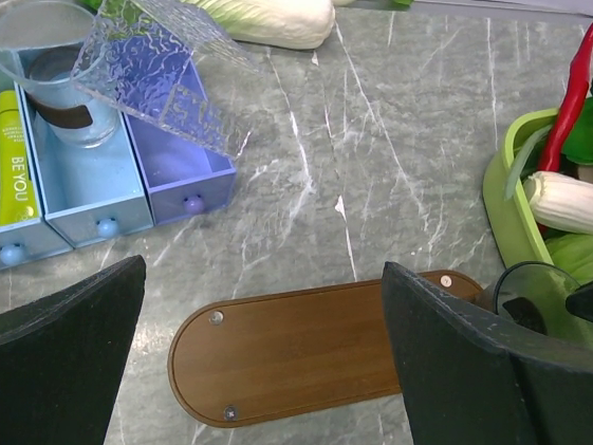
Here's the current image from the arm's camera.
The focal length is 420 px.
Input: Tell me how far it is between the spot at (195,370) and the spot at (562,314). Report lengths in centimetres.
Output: approx. 29 cm
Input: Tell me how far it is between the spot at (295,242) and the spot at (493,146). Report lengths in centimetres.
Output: approx. 29 cm
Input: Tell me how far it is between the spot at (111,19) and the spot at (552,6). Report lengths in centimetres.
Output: approx. 67 cm
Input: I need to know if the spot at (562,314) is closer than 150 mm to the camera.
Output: no
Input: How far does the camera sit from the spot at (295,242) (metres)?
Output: approx. 0.42 m
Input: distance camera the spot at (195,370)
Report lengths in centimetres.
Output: approx. 33 cm
